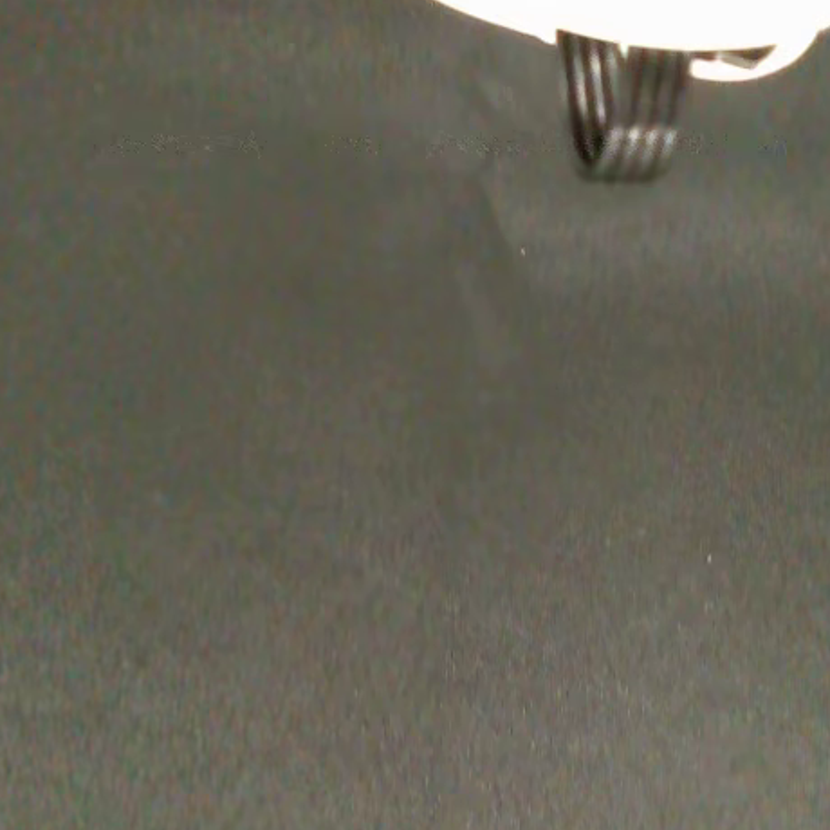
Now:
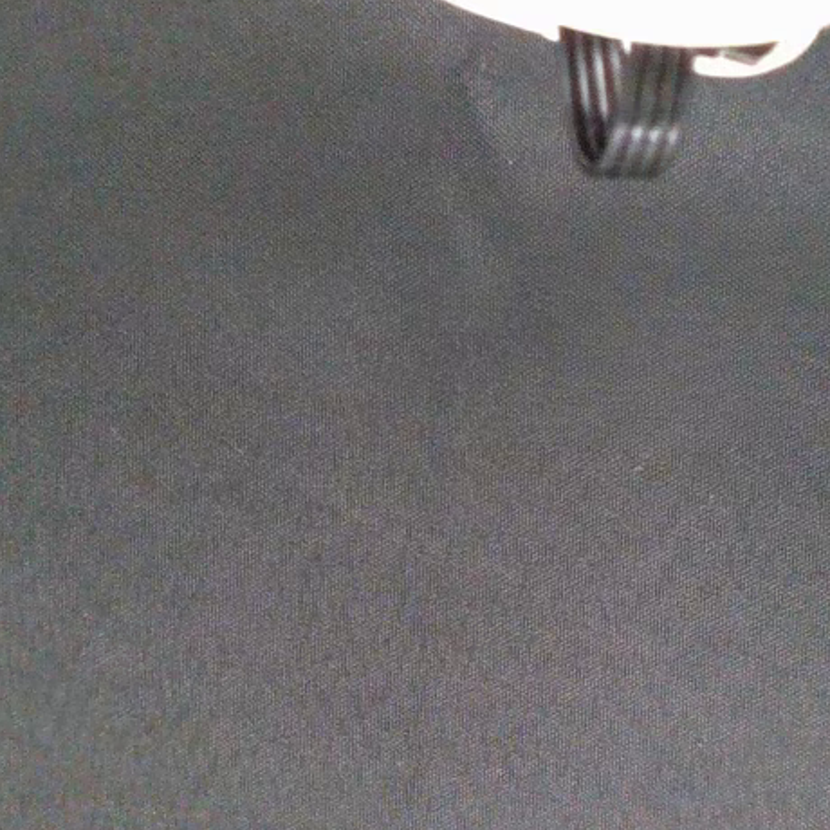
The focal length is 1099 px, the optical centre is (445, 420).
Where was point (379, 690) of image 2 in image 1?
[398, 740]
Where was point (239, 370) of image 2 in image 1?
[272, 439]
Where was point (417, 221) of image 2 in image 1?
[437, 303]
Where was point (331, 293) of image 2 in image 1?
[357, 368]
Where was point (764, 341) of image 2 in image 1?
[755, 415]
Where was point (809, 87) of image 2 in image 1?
[792, 186]
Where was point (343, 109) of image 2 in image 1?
[371, 204]
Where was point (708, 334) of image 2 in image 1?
[703, 408]
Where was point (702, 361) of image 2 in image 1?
[699, 433]
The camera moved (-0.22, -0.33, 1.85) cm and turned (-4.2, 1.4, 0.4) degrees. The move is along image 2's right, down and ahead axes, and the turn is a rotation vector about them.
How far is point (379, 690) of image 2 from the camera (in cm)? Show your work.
In image 1: (398, 740)
Lens distortion: small
Without the rotation = (398, 740) rotated by (4.2, -1.4, -0.4) degrees = (374, 655)
Shift in y = 655 - 690 = -35 px
Pixels from centre = 655 - 420 = 235 px
Depth = (focal length * move down - pixels from centre * move ahead) / shift = (1099 * (-0.33) - 235 * 1.85) / (-35) = (-362.67 - 434.75) / (-35) = -797.42 / (-35) = 22.8 cm
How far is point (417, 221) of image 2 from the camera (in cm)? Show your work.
In image 1: (437, 303)
Lens distortion: small
Without the rotation = (437, 303) rotated by (4.2, -1.4, -0.4) degrees = (409, 221)
Shift in x = 409 - 417 = -8 px, too small to triangulate
Estimated depth ≈ 21.5 cm
